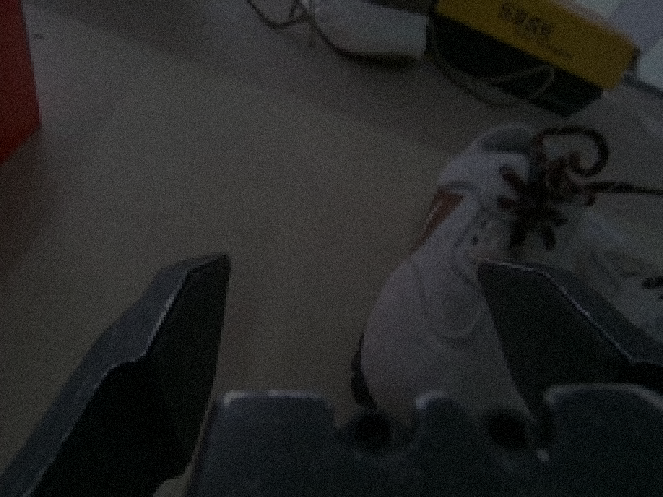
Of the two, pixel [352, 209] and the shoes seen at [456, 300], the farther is pixel [352, 209].
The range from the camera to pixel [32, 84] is 178mm.
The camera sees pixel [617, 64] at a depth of 378mm.
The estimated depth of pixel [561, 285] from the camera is 75mm.
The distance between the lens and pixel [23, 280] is 143mm.
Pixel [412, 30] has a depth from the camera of 323mm.
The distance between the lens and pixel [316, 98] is 283mm.
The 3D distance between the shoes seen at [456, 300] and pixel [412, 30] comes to 260mm.
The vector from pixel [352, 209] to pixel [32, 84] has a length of 159mm.
